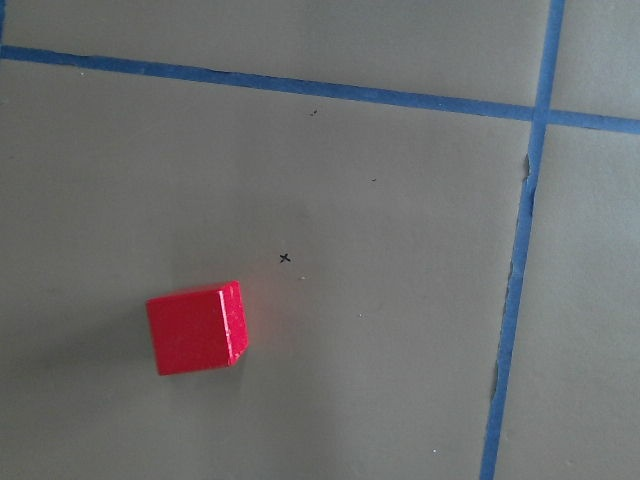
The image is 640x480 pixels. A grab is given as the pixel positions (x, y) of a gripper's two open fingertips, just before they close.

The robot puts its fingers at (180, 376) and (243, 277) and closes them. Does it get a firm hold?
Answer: Yes

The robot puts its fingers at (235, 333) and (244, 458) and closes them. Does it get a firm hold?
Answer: No

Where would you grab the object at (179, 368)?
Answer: [[200, 264], [204, 379]]

